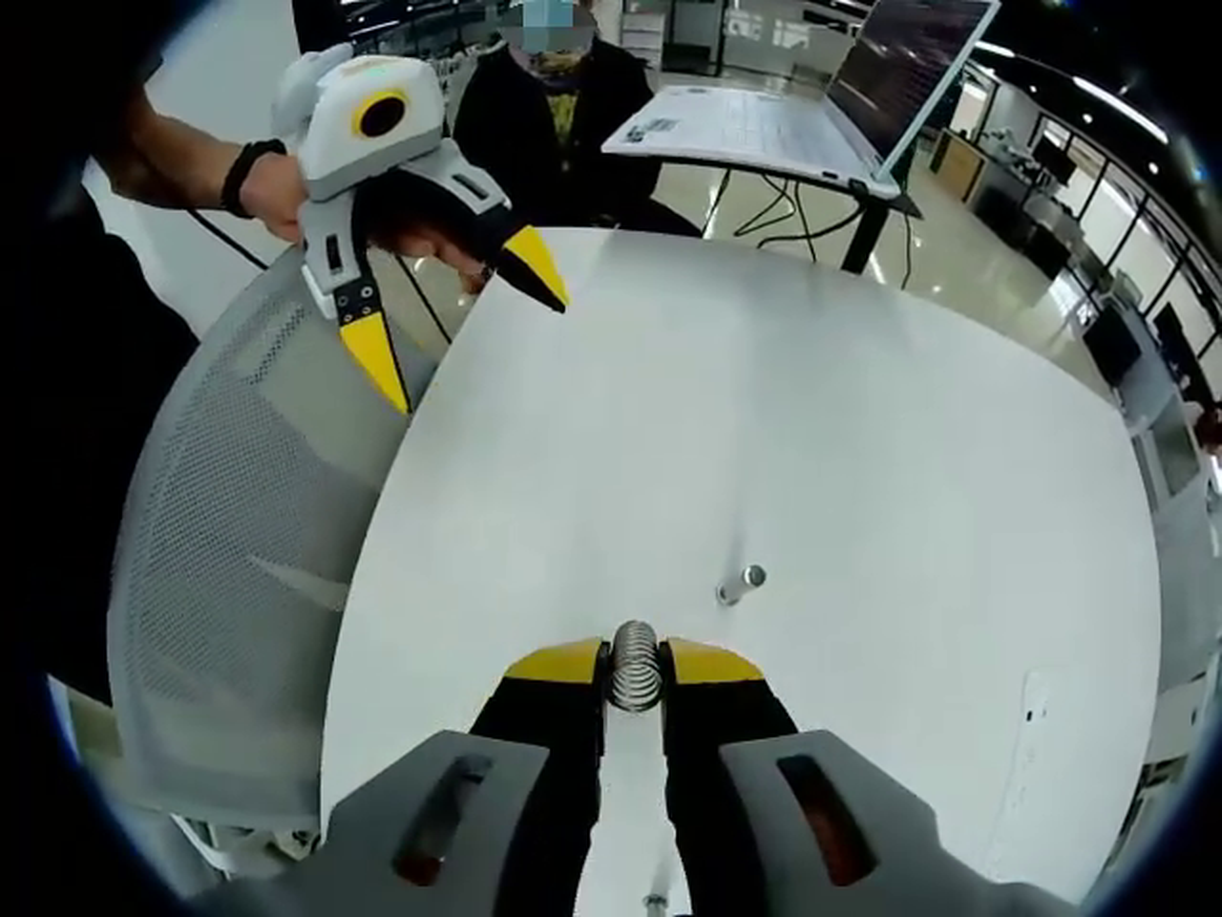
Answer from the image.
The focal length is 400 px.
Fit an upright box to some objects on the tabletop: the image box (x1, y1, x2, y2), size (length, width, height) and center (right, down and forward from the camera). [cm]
- small metal cylinder: [716, 565, 766, 606], [1.2, 1.1, 5.9], [6.9, 7.2, 20.9] cm

